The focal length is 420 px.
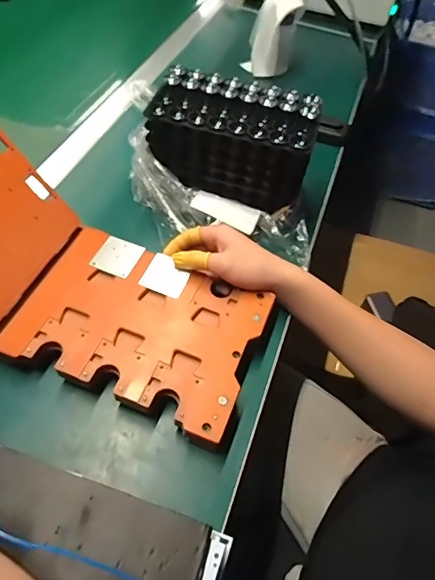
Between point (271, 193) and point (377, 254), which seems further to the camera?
point (377, 254)

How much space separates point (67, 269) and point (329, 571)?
0.461 metres

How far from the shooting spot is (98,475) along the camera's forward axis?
36.5cm

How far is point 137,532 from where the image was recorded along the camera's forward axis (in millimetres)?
311

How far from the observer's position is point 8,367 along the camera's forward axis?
1.371 feet

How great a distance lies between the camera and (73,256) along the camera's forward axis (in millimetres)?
459

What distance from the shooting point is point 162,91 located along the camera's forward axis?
1.614ft

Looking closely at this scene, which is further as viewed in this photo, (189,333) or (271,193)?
(271,193)

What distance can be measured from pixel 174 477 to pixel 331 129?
549 millimetres

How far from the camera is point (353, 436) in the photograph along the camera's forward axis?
1.866ft

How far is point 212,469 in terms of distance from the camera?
378mm

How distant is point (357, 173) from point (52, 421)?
1.454 metres

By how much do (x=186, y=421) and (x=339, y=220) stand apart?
144.7 centimetres

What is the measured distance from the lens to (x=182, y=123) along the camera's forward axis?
474 mm

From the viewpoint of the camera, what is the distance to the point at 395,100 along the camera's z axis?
4.384ft

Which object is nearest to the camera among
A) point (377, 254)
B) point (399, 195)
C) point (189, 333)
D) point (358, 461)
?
point (189, 333)

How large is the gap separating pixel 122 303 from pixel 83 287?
4.7 centimetres

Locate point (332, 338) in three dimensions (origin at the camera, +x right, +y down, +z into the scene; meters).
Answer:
(0.123, 0.052, 0.451)

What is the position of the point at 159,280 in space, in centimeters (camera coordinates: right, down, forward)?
(-6.2, -1.0, 44.9)

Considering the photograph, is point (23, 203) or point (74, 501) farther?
point (23, 203)

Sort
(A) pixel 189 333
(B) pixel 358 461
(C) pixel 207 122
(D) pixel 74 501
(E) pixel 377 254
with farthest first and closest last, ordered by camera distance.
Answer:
1. (E) pixel 377 254
2. (B) pixel 358 461
3. (C) pixel 207 122
4. (A) pixel 189 333
5. (D) pixel 74 501

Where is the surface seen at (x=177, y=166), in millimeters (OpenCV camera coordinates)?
(-50, -153, 521)

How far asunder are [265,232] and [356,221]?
125.6 centimetres
